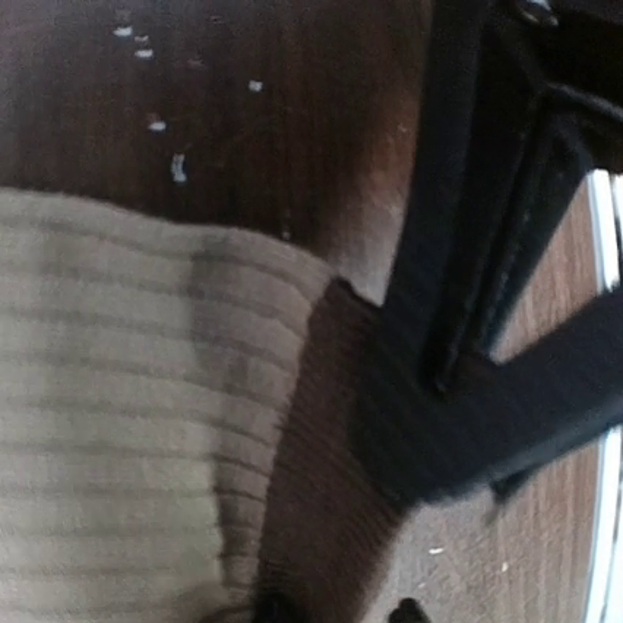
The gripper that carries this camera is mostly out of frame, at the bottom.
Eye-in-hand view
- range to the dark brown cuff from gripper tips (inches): 1.0
